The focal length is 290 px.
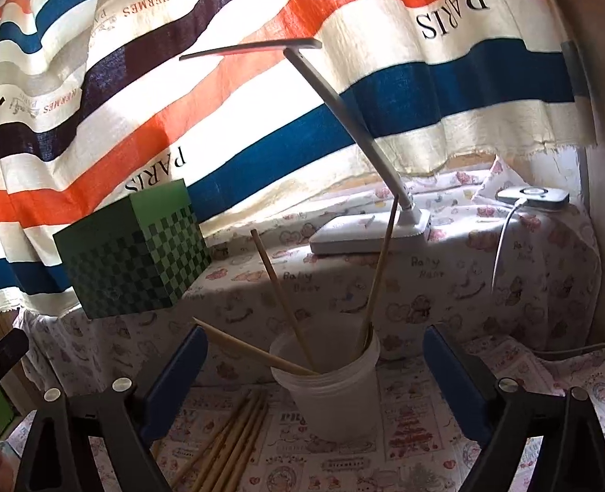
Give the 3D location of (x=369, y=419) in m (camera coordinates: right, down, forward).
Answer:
(0.063, 0.167, 0.231)

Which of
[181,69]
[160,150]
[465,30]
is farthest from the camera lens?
[160,150]

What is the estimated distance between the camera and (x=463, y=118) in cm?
26.7

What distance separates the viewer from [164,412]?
0.069 m

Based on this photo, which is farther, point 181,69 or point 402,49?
point 181,69

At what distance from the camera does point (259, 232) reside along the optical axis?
401 mm

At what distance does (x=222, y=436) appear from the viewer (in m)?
0.257

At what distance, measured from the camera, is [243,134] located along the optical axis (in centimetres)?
36.5

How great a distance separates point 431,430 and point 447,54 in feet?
1.311

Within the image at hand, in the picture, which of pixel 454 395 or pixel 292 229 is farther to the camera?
pixel 292 229

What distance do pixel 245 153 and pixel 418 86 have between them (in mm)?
243

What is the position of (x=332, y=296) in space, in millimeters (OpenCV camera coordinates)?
(32, 53, 295)

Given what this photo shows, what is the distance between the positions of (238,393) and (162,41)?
1.709 feet

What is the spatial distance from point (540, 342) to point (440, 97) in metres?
0.339

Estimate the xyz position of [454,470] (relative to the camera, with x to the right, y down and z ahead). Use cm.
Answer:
(12.3, 18.7, 15.3)

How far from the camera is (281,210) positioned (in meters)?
0.387

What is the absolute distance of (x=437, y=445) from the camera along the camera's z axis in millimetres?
186

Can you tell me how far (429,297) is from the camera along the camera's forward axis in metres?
0.286

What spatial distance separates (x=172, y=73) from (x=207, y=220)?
24.2 cm

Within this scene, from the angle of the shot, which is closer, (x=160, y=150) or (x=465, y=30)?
(x=465, y=30)

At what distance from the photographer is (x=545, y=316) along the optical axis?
0.255 m

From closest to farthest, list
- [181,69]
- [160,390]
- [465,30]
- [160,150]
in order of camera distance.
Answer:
[160,390], [465,30], [181,69], [160,150]

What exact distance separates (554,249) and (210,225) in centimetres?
47.3
